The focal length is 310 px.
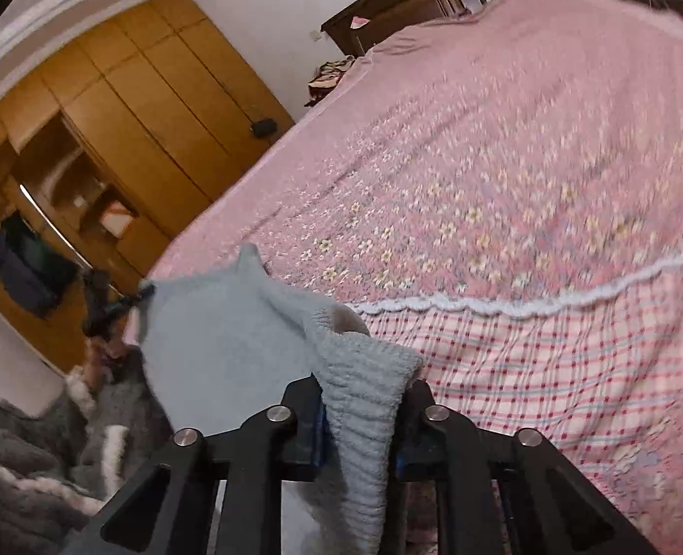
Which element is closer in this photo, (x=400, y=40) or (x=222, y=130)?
(x=400, y=40)

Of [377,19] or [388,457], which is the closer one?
[388,457]

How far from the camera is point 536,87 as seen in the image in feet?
0.820

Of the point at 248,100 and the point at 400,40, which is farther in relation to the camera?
the point at 248,100

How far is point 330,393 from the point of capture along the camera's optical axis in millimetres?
93

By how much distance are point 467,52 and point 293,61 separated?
236.3cm

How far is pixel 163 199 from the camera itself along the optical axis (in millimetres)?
2201

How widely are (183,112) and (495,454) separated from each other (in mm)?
3126

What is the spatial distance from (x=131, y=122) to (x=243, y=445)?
2.901m

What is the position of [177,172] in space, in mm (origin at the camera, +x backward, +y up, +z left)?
(-2293, 899, 1427)

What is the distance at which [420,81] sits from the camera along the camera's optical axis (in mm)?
537

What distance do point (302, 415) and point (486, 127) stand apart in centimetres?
29.4

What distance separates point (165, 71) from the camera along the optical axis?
6.877 feet

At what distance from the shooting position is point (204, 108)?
2.447 m

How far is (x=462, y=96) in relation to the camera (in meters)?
0.353

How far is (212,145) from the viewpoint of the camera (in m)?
2.535

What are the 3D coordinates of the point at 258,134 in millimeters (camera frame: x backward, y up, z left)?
(-2852, 1453, 866)

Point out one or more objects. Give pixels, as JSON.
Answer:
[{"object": "pants", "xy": [360, 380]}]
